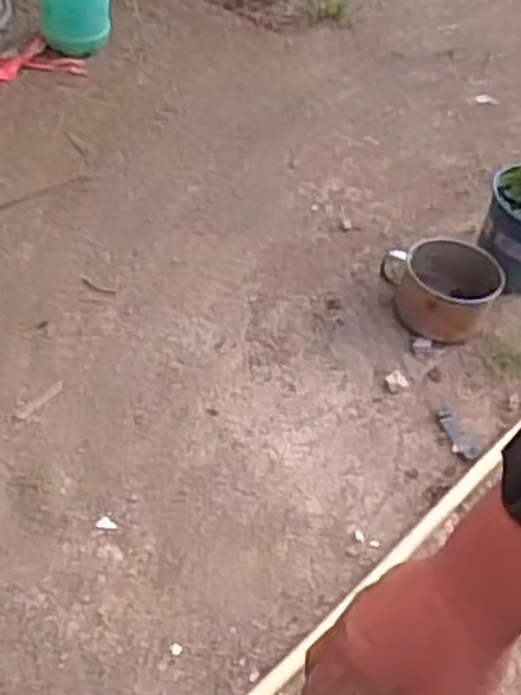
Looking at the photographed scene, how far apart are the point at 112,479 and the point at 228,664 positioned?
0.275 metres

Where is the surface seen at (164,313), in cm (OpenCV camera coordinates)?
(-13.6, -4.7, 126.9)

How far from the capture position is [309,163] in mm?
1579

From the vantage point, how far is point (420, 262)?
1.345m

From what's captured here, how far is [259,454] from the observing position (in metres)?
1.142

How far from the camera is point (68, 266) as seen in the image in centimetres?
132.6

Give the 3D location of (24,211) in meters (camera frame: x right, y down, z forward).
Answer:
(-0.363, -0.209, 1.384)

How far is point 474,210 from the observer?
5.022 feet

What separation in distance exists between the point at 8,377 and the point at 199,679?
479 mm

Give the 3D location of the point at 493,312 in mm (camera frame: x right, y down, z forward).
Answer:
(339, -50, 1342)

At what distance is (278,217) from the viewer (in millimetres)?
1475

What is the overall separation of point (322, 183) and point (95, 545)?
77.9cm

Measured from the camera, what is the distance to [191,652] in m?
0.956

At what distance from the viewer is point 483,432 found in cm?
118.3

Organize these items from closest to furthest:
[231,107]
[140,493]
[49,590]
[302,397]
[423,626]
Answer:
1. [423,626]
2. [49,590]
3. [140,493]
4. [302,397]
5. [231,107]

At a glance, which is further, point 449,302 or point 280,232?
point 280,232

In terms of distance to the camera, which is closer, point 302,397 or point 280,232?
point 302,397

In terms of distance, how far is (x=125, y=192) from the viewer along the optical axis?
1.447 metres

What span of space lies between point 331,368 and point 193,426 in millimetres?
214

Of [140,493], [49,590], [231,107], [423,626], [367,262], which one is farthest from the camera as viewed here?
[231,107]

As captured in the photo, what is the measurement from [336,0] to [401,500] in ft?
4.017

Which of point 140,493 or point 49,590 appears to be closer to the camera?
point 49,590

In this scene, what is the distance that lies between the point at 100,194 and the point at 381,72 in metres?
0.670
